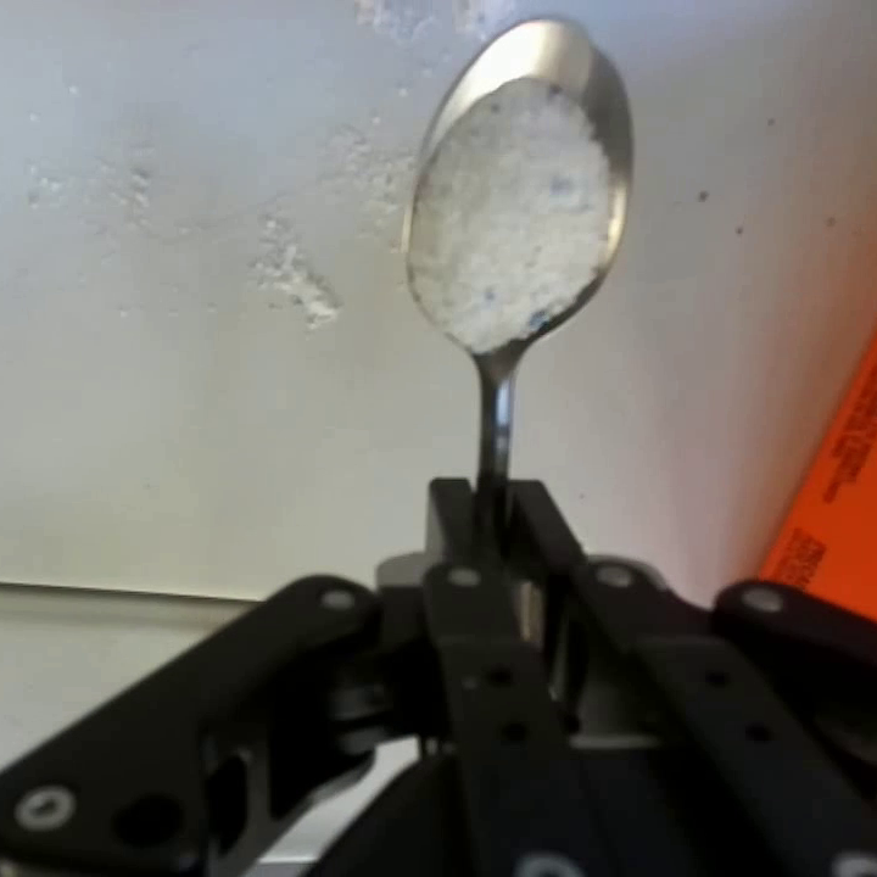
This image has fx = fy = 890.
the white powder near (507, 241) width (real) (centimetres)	4.2
